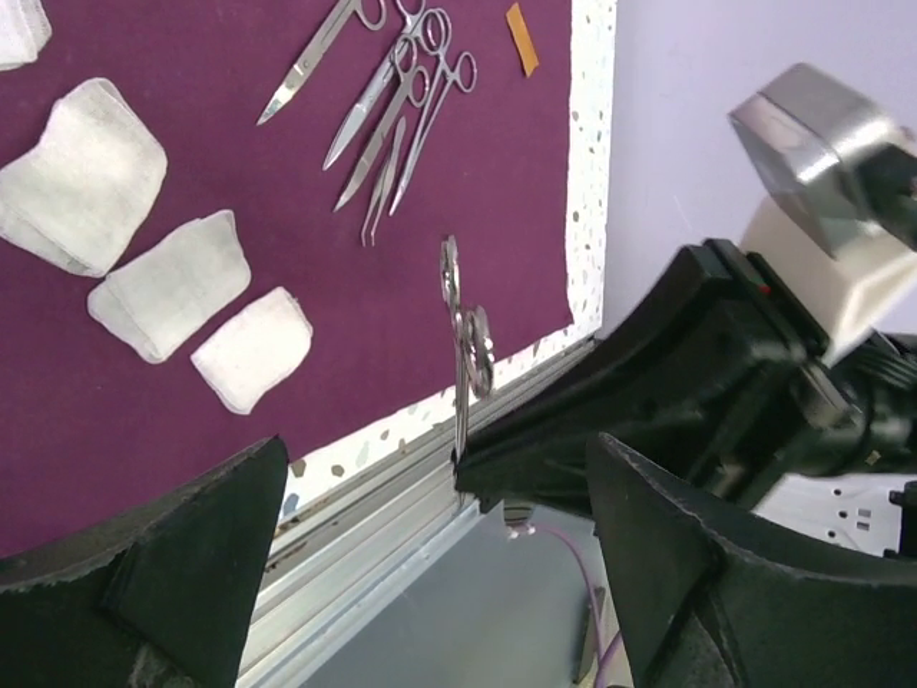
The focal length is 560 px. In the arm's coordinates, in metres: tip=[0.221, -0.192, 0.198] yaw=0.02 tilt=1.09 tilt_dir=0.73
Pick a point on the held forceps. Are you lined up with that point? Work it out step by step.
Held forceps: pixel (466, 337)
Going straight down, the gripper lands at: (102, 349)
Offset right in the image ≈ 0.037 m
Offset up in the image ≈ 0.019 m
Image right, in the arm's axes = (cos(yaw), sin(yaw)) = (cos(0.02), sin(0.02)) = (1.000, 0.020)
Image up, in the arm's axes = (-sin(yaw), cos(yaw)) = (-0.020, 1.000)
Move = offset right · image right + offset up · image up = 0.037 · (1.000, 0.020) + 0.019 · (-0.020, 1.000) = (0.037, 0.020) m
Goal = tip + move = (0.221, -0.192) + (0.037, 0.020) = (0.258, -0.172) m
Distance to move = √(0.037² + 0.020²) = 0.042 m
Lined up (within 0.02 m)? 0.042 ≥ 0.02, so no
